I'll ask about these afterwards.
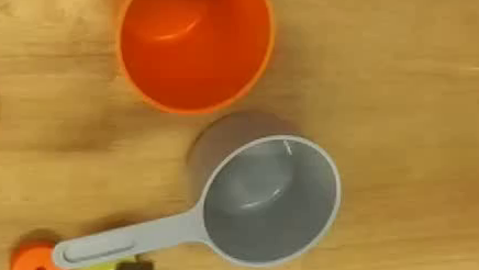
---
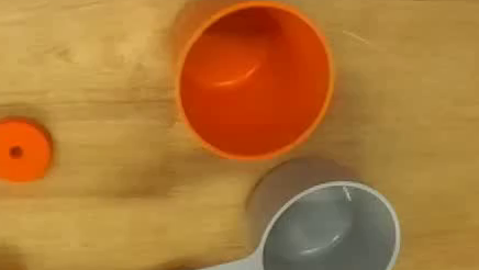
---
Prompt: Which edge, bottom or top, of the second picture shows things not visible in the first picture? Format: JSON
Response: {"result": "top"}

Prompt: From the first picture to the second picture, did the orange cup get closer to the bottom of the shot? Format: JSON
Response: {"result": "yes"}

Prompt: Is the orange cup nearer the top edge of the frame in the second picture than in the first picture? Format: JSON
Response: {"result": "no"}

